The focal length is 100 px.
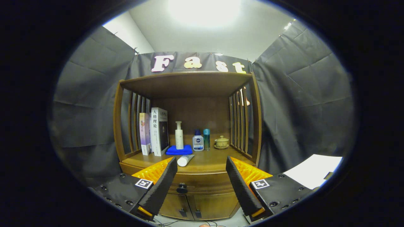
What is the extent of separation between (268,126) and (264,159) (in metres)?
0.422

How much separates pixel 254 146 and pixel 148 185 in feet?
1.198

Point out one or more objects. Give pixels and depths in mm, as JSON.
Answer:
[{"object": "drawer", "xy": [195, 184], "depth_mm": 282}, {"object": "countertop", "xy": [208, 162], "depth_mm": 384}]

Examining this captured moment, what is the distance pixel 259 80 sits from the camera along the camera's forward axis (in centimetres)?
126.5

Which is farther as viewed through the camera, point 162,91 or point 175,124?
point 175,124

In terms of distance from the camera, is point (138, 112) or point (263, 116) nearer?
point (138, 112)

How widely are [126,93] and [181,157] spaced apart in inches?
37.35

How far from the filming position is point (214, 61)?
1348mm

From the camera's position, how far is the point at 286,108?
0.801 meters

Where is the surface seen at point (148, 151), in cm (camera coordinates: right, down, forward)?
(-27.5, 18.9, 43.1)

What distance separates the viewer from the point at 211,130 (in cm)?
65.3

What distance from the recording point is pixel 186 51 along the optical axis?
4.422ft

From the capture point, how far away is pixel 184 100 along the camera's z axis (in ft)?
2.158

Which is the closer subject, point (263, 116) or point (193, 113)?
point (193, 113)

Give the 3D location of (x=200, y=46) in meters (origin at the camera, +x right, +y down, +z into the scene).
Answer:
(-0.107, -1.925, 1.862)

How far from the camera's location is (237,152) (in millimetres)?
481

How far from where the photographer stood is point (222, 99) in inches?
26.75

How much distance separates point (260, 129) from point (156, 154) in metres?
0.456
